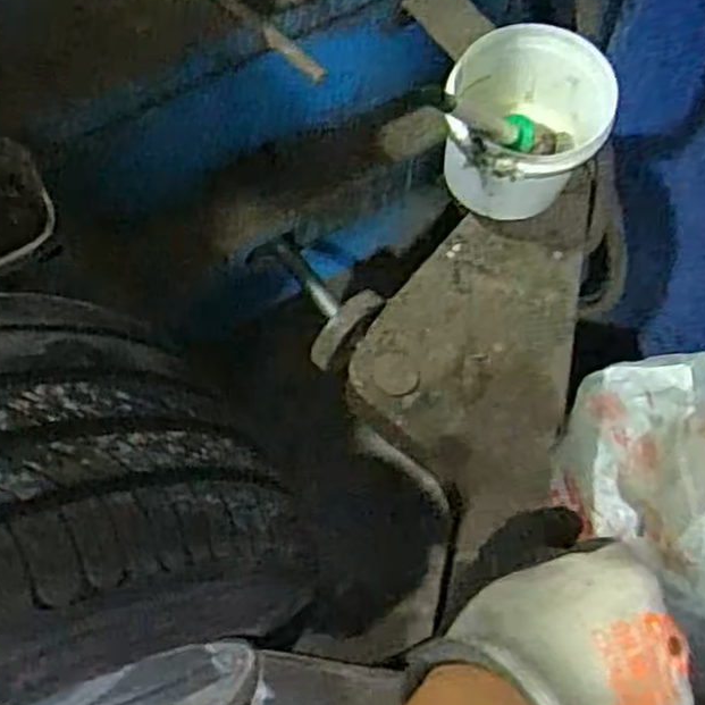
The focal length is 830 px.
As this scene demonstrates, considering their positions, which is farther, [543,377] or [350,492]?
[350,492]

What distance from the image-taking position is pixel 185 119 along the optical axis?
2.252 ft

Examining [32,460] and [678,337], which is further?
[678,337]

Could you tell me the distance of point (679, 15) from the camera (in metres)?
0.77

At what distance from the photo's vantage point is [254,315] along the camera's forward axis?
1.06 m

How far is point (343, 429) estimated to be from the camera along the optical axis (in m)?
1.03

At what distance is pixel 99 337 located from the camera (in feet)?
1.67

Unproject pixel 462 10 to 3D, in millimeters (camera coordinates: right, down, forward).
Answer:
(92, -291, 717)

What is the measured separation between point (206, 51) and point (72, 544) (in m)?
0.43

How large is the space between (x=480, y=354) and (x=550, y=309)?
80mm

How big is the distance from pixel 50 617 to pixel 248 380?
2.238 ft

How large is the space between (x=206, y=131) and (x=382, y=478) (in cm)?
48.6

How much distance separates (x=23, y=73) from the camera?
607 millimetres

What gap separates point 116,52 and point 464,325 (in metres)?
0.38

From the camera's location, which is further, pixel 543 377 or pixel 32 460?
pixel 543 377

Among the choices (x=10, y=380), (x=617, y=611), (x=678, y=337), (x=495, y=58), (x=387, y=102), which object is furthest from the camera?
(x=678, y=337)

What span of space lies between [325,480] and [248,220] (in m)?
0.37

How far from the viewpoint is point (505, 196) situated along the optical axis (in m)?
0.72

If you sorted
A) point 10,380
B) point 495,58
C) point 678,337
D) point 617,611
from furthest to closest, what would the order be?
1. point 678,337
2. point 495,58
3. point 10,380
4. point 617,611

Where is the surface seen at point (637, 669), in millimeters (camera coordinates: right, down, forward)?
(107, 120, 339)

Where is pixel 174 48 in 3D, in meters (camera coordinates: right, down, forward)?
(-0.143, -0.245, 0.648)

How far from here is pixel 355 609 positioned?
37.13 inches

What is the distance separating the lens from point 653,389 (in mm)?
840
